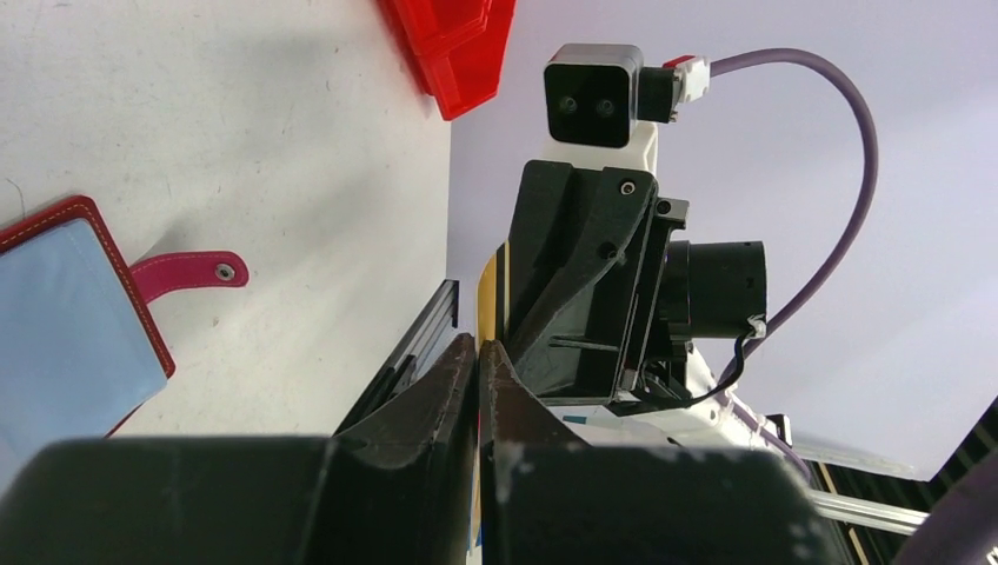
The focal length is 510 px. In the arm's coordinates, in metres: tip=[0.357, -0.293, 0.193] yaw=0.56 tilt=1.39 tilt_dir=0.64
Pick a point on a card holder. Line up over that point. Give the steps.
Card holder: pixel (88, 365)
Spot straight below the gripper: left of the picture
Error right in the picture ≈ 0.001 m
Error up in the picture ≈ -0.060 m
Picture right, in the arm's axes = (cos(yaw), sin(yaw)) = (cos(0.56), sin(0.56)) = (0.847, 0.531)
Picture up, in the arm's axes = (-sin(yaw), cos(yaw)) = (-0.531, 0.847)
Move = error right × picture right + error up × picture up = 0.001 × (0.847, 0.531) + (-0.060) × (-0.531, 0.847) = (0.033, -0.050) m
New position = tip + move = (0.357, -0.293) + (0.033, -0.050) = (0.390, -0.343) m
Length of the move = √(0.033² + (-0.050)²) = 0.060 m
Lined up before moving (within 0.02 m)? 0.060 ≥ 0.02, so no
